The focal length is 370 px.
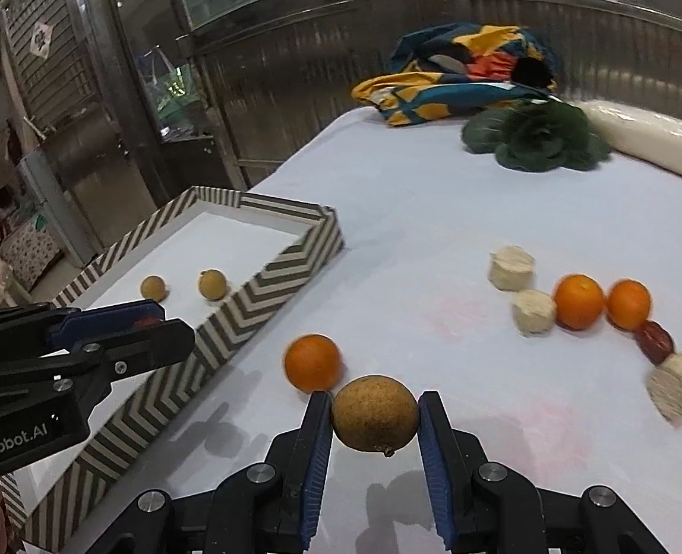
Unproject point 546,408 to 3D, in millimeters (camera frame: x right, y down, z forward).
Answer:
(105, 66, 157)

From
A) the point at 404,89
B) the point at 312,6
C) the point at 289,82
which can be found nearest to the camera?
the point at 404,89

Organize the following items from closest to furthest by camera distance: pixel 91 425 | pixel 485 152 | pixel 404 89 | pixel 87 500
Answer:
1. pixel 87 500
2. pixel 91 425
3. pixel 485 152
4. pixel 404 89

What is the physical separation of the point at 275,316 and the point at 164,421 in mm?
106

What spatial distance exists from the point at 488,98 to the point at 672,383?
44.8 centimetres

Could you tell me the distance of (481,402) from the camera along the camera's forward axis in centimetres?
17.1

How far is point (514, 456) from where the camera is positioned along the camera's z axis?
144 mm

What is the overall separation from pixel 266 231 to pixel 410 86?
314 millimetres

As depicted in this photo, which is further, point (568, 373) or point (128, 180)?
point (128, 180)

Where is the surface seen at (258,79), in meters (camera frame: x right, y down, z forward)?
(-0.240, -0.562, 0.912)

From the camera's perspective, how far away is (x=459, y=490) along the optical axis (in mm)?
67

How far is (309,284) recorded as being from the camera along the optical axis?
0.273 metres

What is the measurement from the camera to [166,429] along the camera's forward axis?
19.9 cm

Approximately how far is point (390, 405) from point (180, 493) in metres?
0.145

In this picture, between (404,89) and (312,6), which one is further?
(312,6)

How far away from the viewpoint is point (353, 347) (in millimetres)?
219

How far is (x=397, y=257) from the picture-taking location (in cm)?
27.5

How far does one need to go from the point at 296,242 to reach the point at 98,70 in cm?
186.9

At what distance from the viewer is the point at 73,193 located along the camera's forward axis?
189.8cm

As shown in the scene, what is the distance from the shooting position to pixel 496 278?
0.740 ft

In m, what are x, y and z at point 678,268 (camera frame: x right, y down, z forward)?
(0.264, -0.015, 0.197)

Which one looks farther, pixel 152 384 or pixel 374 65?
pixel 374 65

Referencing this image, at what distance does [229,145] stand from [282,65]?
42.7 centimetres
